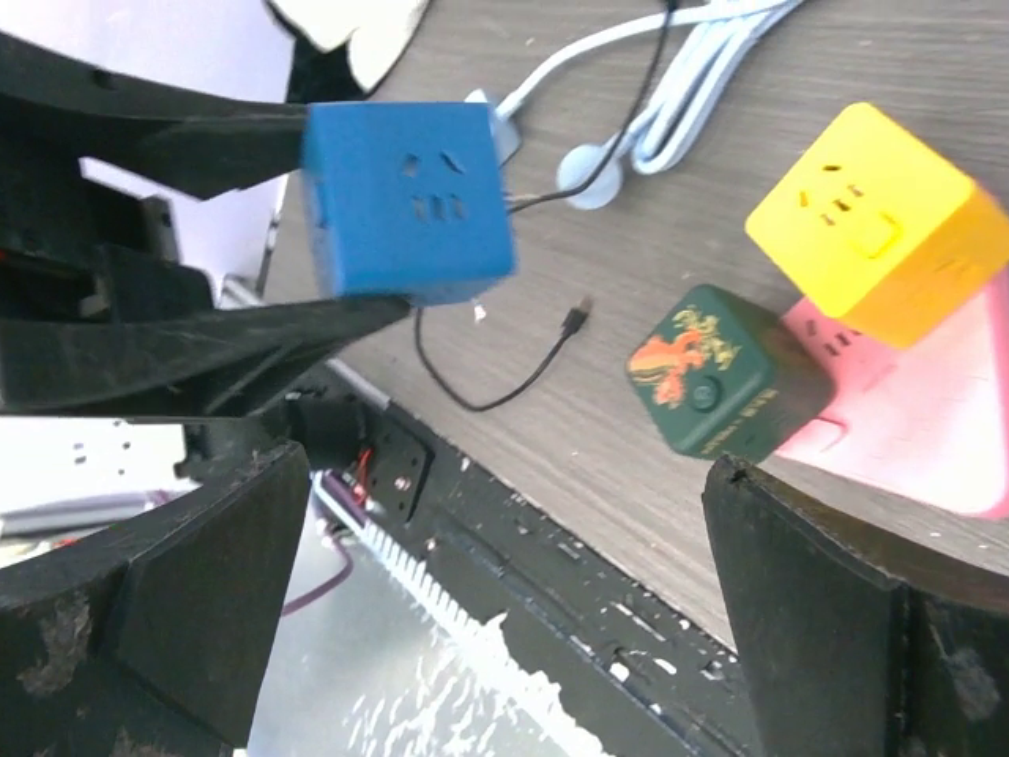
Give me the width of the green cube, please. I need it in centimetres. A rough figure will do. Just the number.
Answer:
7
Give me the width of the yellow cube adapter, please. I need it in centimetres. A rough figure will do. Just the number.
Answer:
8
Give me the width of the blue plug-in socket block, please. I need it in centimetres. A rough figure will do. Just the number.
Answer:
6
